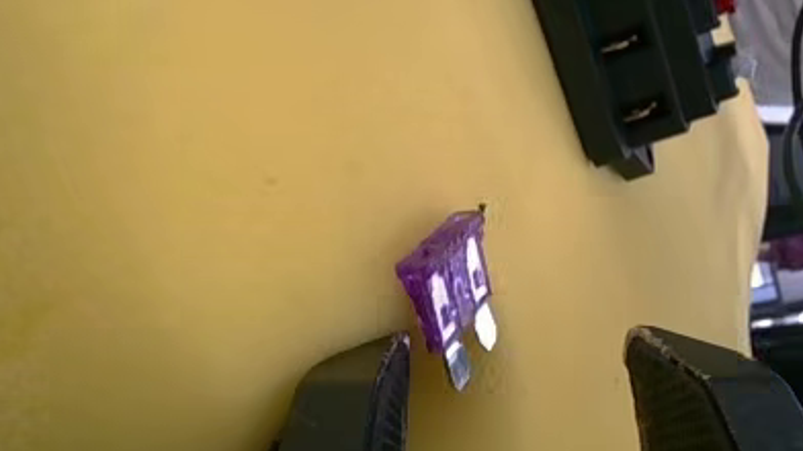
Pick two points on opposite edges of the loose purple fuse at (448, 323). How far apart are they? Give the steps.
Physical span ≈ 2.2 cm
Edge pixels: (439, 226), (454, 383)
Span in the image = √((454 - 439)² + (383 - 226)²) = 158 px
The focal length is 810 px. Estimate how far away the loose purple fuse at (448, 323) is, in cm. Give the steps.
Distance from the camera = focal length × physical span / span in the image = 810 × 2.2 / 158 = 11.3 cm
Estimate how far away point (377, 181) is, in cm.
10.5
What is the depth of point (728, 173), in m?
0.313
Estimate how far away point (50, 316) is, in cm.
6.5
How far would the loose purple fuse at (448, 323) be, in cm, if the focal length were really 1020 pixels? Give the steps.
Distance from the camera = focal length × physical span / span in the image = 1020 × 2.2 / 158 = 14.2 cm
